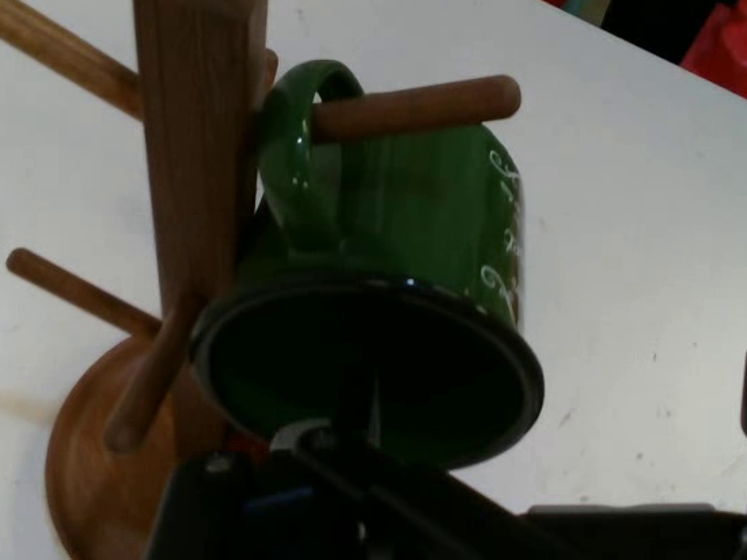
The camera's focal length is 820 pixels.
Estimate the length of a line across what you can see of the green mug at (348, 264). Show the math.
Physical size ≈ 7.2 cm
Edge pixels: (248, 234), (519, 316)
Apparent size = √((519 − 248)² + (316 − 234)²) = 283 px
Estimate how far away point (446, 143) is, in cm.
21.7
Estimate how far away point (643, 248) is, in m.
0.543
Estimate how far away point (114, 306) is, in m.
0.279
